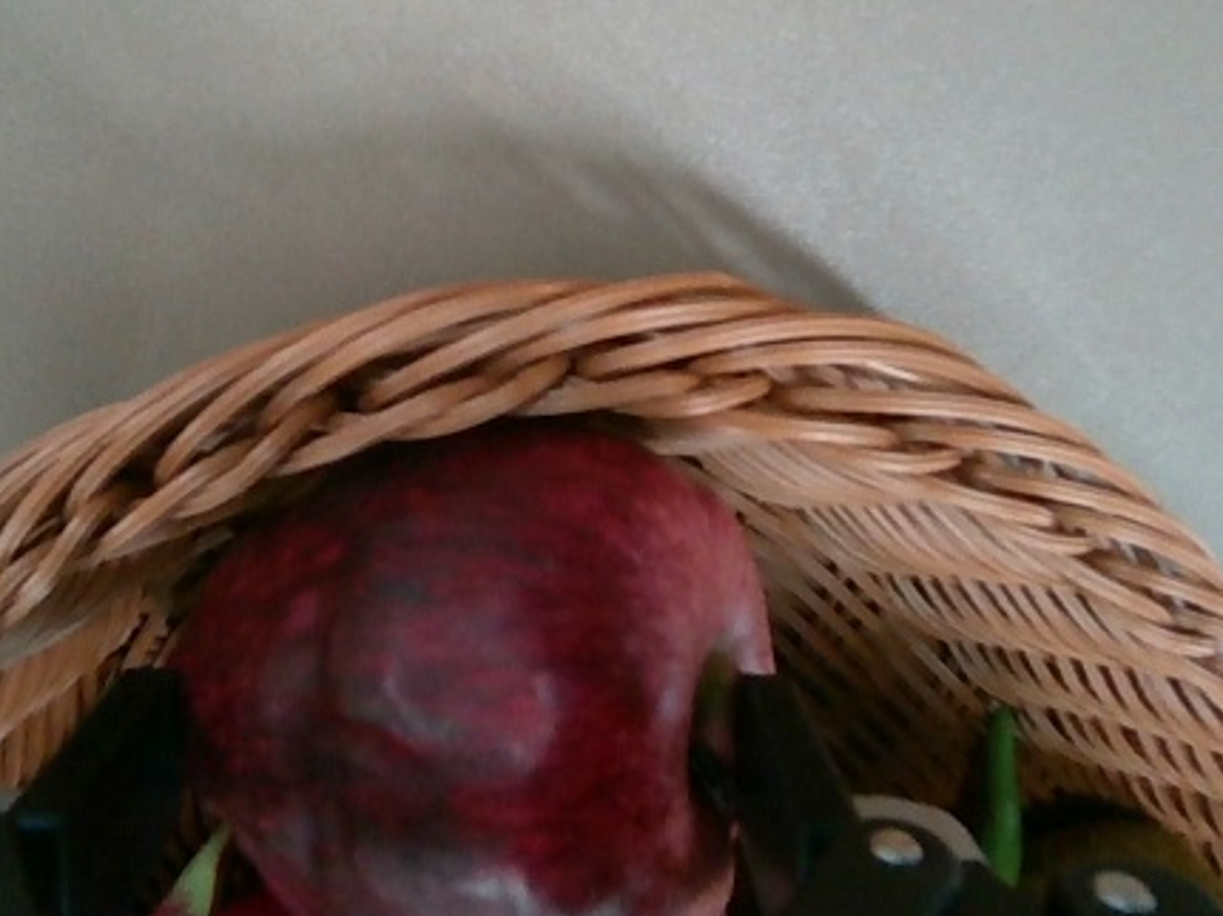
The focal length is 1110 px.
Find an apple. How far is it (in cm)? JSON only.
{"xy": [465, 704], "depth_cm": 12.7}
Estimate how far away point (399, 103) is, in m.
0.182
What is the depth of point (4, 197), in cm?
18.0
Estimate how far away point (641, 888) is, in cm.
12.9
